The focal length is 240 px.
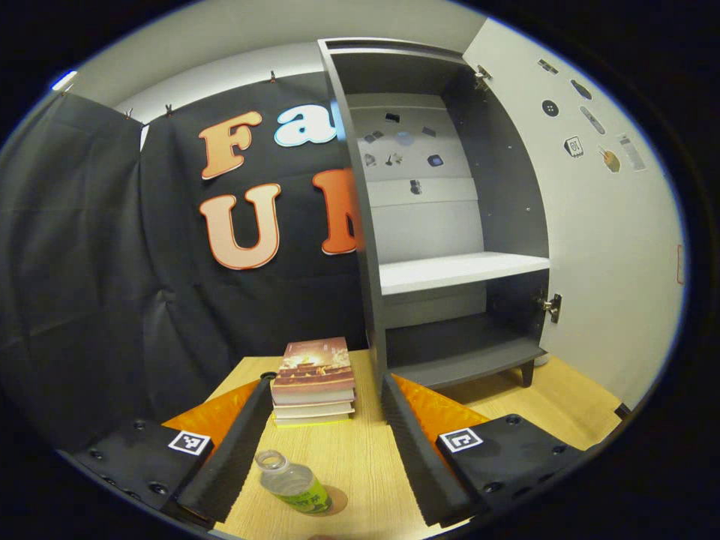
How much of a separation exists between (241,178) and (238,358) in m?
0.830

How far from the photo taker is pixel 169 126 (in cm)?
63.7

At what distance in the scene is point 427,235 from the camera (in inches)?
24.96

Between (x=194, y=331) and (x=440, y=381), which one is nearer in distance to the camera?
(x=440, y=381)

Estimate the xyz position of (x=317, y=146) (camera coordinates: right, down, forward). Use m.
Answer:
(-0.139, -0.517, 0.766)

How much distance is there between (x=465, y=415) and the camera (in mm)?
87

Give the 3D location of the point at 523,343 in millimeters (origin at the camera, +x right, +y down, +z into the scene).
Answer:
(376, 183, 425)

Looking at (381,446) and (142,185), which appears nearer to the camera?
(381,446)

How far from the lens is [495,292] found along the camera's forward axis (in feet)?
1.951

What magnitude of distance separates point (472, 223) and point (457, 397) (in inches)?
20.74

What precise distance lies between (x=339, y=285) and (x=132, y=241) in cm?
83.2

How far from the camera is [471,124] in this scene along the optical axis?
0.513m

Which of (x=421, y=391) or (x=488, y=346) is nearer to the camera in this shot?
(x=421, y=391)

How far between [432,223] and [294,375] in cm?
56.3

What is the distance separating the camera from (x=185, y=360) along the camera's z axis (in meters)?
0.749

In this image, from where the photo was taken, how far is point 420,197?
0.619m

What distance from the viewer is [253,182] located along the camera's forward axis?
2.489 feet
